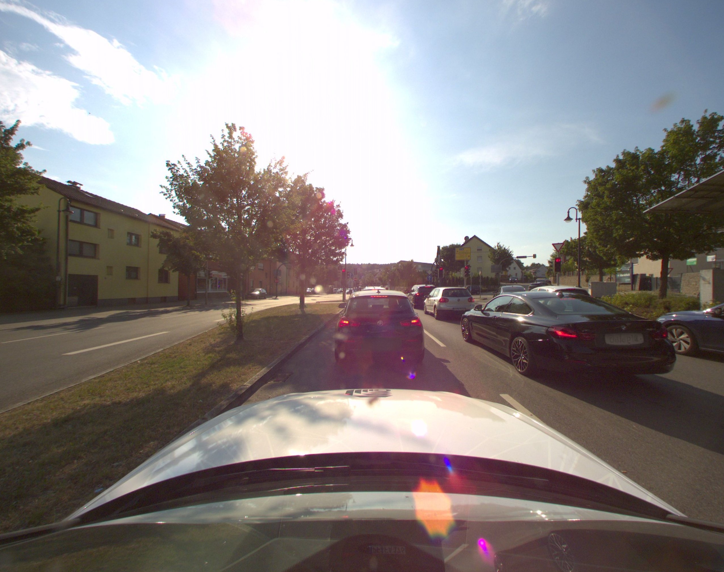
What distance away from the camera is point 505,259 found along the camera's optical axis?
5219 cm

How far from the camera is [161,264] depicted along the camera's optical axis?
22201 millimetres

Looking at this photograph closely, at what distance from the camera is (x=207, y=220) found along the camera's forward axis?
20.6ft

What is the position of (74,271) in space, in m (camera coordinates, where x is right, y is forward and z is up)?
(-18.84, 18.31, 0.94)

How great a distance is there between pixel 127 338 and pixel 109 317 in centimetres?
915

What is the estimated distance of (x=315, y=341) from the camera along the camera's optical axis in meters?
7.65

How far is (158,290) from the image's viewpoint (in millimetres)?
25643

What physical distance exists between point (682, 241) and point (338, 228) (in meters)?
16.4

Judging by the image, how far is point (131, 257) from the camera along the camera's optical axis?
22741 millimetres

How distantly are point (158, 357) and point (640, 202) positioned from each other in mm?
21396

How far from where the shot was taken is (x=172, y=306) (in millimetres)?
22664

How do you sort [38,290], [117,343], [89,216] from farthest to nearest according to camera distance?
[89,216] > [38,290] > [117,343]

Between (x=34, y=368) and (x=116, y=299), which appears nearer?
(x=34, y=368)

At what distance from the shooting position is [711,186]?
8790 mm

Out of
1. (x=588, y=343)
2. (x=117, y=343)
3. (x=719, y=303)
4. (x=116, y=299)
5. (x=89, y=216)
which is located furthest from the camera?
(x=116, y=299)

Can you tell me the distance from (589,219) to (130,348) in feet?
61.8

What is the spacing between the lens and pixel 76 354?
652 centimetres

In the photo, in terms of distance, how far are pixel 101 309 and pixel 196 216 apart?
19545mm

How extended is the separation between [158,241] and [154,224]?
17.1ft

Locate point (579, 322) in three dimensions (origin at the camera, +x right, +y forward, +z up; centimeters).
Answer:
(305, 385, -50)

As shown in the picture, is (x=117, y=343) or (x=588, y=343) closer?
(x=588, y=343)

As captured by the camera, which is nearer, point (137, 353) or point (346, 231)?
point (137, 353)

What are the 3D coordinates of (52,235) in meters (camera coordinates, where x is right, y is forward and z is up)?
(-19.54, 17.58, 3.13)
